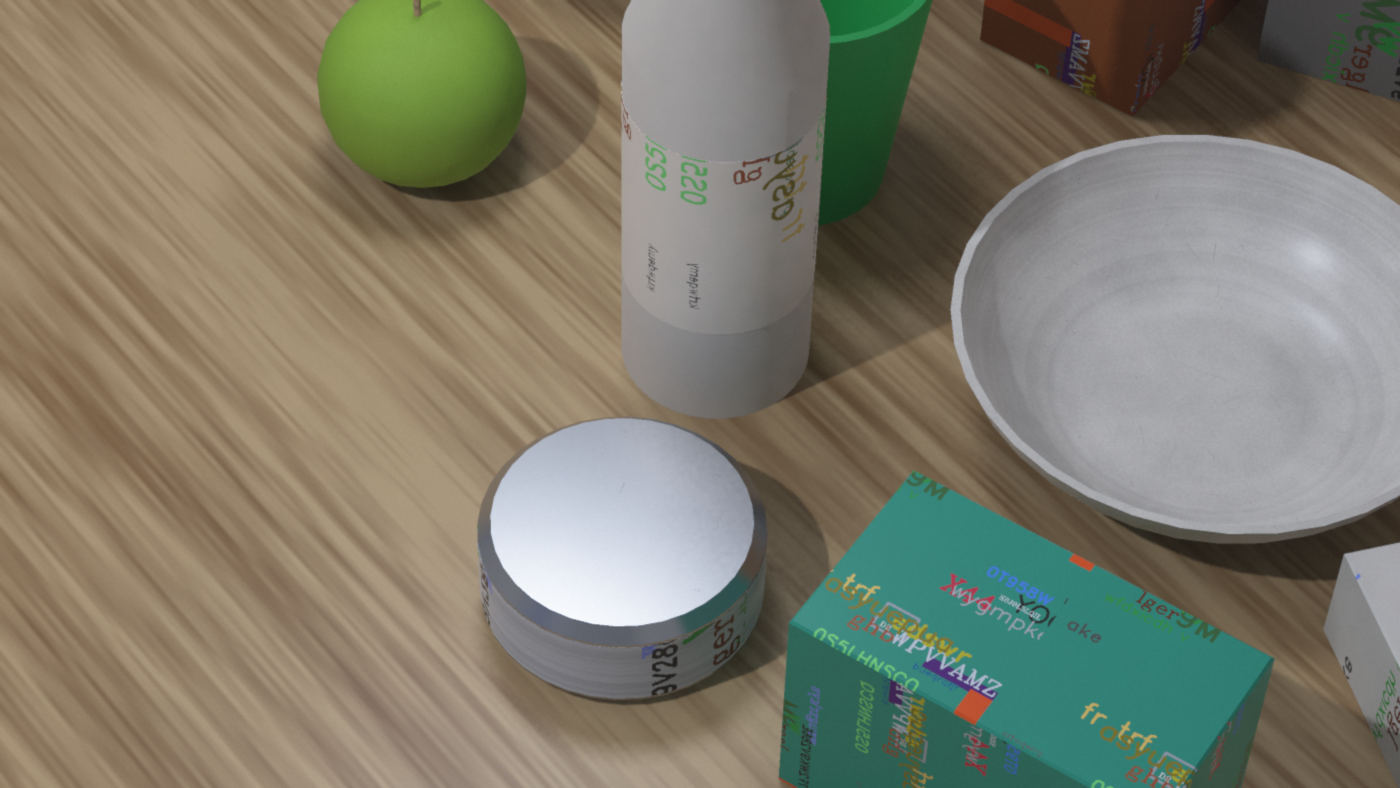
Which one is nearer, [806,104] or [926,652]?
[926,652]

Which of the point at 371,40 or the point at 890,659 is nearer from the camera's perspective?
the point at 890,659

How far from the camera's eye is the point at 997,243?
1047 mm

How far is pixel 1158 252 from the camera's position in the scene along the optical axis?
1073 mm

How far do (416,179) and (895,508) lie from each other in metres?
0.237

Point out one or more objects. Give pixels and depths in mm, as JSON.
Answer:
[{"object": "bowl", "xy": [1192, 336], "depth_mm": 1059}]

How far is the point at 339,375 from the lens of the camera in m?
1.047

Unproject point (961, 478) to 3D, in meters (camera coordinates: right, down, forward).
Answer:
(0.081, 0.026, 1.025)

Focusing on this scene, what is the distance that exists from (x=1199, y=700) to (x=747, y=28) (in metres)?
0.223

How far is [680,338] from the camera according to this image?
1013 millimetres

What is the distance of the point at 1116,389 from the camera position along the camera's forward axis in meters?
1.044

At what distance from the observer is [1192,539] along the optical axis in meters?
0.979

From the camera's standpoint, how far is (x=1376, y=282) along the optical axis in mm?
1054

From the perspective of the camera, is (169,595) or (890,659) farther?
(169,595)

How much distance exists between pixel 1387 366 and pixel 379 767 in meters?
0.341

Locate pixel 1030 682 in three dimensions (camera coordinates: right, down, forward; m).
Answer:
(0.088, 0.077, 0.882)

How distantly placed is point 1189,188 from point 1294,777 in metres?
0.213

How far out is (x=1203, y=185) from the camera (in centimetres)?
107.3
